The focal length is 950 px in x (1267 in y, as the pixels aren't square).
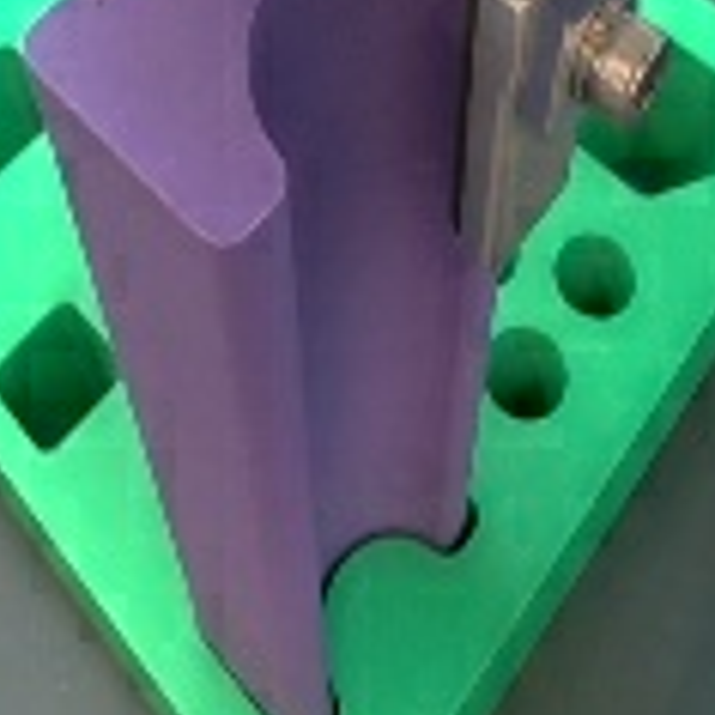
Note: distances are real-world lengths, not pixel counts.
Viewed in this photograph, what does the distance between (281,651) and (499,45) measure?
0.093m

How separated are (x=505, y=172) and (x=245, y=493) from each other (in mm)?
48

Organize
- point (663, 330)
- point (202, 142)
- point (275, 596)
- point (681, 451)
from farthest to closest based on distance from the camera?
point (681, 451) → point (663, 330) → point (275, 596) → point (202, 142)

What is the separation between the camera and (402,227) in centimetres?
15.0

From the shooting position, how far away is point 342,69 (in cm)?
12.6

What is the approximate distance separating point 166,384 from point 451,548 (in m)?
0.112

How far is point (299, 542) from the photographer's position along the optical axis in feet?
0.471

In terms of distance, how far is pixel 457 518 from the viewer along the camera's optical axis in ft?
0.707

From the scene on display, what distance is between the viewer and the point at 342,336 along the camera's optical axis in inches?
6.54

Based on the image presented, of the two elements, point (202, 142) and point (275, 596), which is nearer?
point (202, 142)

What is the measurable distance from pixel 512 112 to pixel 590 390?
0.450ft

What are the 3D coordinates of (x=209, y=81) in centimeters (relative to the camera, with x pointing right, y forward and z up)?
(-1.6, 10.4, 2.3)

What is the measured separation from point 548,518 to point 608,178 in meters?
0.083

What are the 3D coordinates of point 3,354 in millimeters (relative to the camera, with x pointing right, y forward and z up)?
(-93, 249, 1)

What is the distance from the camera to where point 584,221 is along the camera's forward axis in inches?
10.40

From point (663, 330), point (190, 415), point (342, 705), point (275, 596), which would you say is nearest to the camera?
point (190, 415)

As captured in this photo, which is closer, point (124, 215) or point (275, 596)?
point (124, 215)

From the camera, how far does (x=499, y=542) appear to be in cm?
22.5

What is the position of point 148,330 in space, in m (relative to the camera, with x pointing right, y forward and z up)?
(-0.027, 0.124, 0.003)

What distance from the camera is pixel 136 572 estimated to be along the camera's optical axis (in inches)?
8.81

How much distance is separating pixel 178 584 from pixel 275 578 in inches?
3.21

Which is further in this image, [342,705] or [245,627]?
[342,705]

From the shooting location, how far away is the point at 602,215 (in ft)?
0.869
